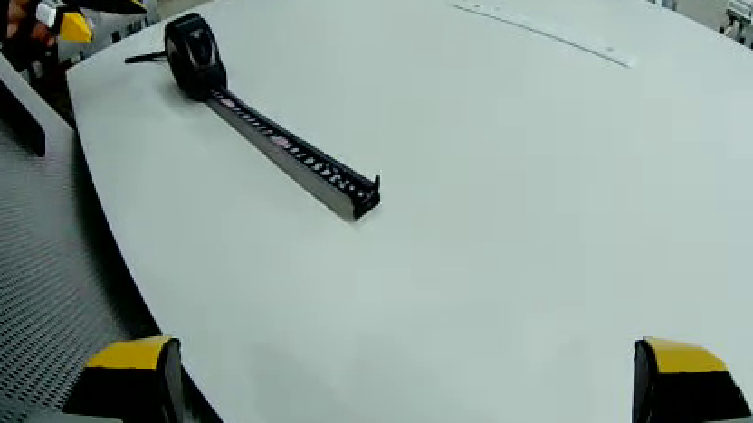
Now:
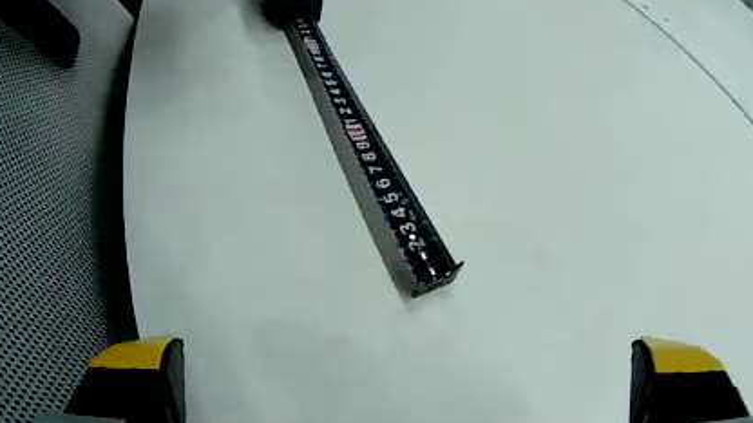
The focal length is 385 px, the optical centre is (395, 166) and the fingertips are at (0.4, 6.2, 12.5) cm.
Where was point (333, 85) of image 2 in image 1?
[253, 121]
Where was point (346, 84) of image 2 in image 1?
[261, 117]
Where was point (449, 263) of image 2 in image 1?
[370, 186]
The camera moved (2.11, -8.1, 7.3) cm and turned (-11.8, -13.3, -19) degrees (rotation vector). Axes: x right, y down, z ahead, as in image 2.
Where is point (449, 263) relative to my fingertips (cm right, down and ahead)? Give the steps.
Match in image 1: (370, 186)
Lens distortion: small
With the camera's turn undone = (370, 186) rotated by (11.8, 13.3, 19) degrees = (467, 113)
Disparity in y = 113 - 263 = -150 px
Pixels from centre = 113 - 166 = -53 px
Depth = (focal length × move down - pixels from centre × move ahead) / disparity = (385 × (-8.1) - (-53) × 7.3) / (-150) = (-3118.5 - (-386.9)) / (-150) = -2731.6 / (-150) = 18.2 cm
Right of the camera ≈ 2.7 cm
Down from the camera ≈ 4.7 cm
Offset = (right, down, depth) - fingertips = (2.7, 4.7, 18.2) - (0.4, 6.2, 12.5) = (2.3, -1.5, 5.7) cm
Is that point where the fingertips would close? no
